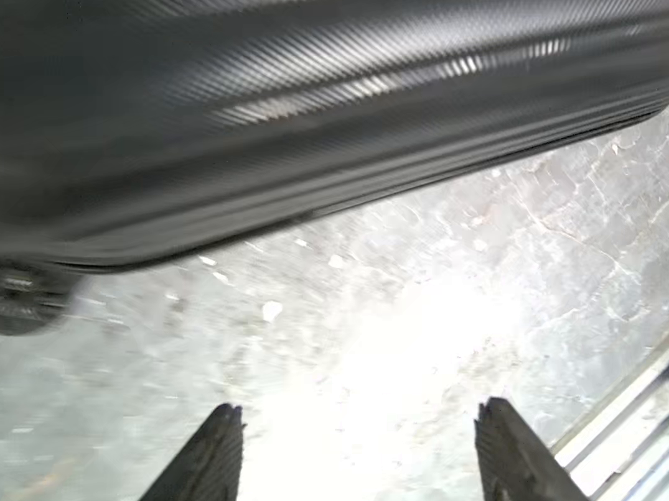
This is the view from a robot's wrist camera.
For the fingers to line up with the rounded wheel mount at (15,294), the hand should shift 20.0 cm to the left.
Ignoring sideways offset, the rounded wheel mount at (15,294) is ahead of the fingertips along the gripper's axis by 13.1 cm.
